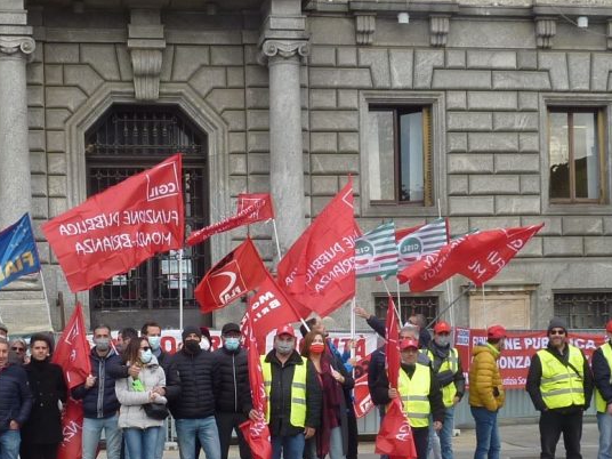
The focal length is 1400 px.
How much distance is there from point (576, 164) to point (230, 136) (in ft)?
22.4

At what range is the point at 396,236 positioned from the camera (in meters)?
20.7

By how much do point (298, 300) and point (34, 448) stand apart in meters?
3.29

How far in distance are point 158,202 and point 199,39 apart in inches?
368

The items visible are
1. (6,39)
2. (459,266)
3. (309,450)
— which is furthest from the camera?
(6,39)

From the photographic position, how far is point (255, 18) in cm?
2467

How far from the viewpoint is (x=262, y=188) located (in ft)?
80.9

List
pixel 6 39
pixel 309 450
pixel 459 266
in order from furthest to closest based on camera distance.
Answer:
pixel 6 39, pixel 459 266, pixel 309 450

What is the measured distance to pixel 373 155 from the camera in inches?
1008

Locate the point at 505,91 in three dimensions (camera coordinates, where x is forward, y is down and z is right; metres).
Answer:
(25.94, -2.55, 3.68)

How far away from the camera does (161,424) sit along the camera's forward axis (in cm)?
1405

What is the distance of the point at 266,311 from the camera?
14.7 metres

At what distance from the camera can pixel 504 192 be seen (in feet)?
84.6

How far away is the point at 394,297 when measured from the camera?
25415mm

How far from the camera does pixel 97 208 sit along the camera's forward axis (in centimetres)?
1540

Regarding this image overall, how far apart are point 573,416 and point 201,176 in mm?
11041

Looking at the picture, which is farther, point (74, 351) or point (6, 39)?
point (6, 39)

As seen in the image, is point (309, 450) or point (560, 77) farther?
point (560, 77)

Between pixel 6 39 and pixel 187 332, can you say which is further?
pixel 6 39

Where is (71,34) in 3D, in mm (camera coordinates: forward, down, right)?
(23964, -3375, -4068)

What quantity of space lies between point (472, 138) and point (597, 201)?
2956mm

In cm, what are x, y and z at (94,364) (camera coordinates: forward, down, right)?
(1448, 141, -220)

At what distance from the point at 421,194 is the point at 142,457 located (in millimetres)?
12922
